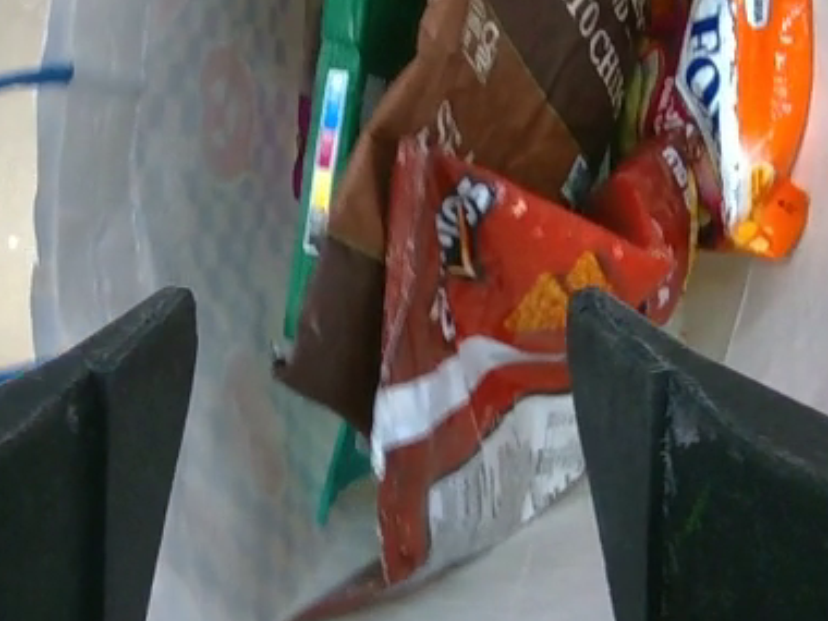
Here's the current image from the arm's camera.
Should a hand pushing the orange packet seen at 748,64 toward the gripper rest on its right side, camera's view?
yes
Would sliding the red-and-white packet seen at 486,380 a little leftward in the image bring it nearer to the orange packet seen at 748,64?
no
